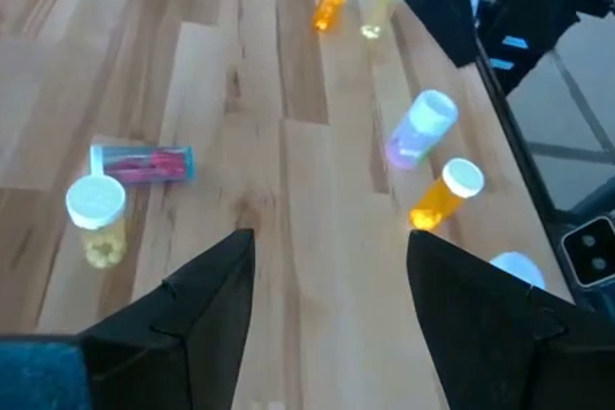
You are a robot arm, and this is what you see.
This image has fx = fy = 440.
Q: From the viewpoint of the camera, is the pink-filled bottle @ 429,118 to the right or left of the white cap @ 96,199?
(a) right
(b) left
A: a
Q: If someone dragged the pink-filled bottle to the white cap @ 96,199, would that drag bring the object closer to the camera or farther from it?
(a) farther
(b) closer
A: b
